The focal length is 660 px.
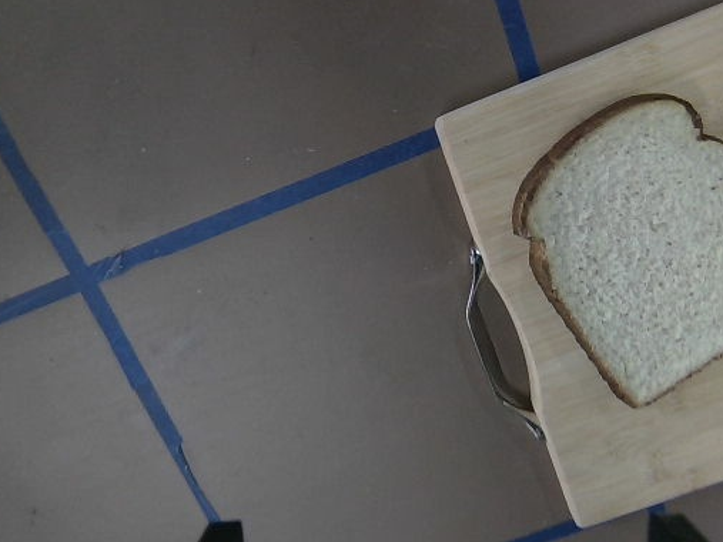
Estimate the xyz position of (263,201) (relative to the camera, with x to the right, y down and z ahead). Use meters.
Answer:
(-0.047, -0.033, 0.325)

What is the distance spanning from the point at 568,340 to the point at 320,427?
0.140 metres

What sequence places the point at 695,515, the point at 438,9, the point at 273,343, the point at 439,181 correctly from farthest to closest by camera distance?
the point at 695,515 > the point at 273,343 > the point at 439,181 > the point at 438,9

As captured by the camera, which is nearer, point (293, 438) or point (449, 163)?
point (449, 163)

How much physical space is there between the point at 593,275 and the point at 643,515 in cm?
16.6

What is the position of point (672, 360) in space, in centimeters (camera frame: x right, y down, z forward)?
(15.2, 4.4, 31.7)

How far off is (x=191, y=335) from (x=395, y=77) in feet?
0.538

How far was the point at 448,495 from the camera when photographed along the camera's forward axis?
1.218 feet

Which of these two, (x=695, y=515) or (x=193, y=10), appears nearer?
(x=193, y=10)

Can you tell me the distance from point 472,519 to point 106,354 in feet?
0.728

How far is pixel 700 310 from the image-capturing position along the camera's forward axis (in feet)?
1.012

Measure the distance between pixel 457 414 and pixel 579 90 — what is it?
0.578ft

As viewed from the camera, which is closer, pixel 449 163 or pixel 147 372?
pixel 449 163

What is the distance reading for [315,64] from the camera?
307 millimetres

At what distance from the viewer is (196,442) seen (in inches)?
14.26

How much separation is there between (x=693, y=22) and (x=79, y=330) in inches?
12.82

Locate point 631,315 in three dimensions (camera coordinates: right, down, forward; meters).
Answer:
(0.129, 0.021, 0.311)

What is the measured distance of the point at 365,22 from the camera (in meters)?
0.301

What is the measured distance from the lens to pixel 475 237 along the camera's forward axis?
1.035 ft

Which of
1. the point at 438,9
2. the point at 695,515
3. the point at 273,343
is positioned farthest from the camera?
the point at 695,515

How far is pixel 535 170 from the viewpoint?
0.299 meters

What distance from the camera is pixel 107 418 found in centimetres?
35.9

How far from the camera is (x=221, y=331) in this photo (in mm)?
344
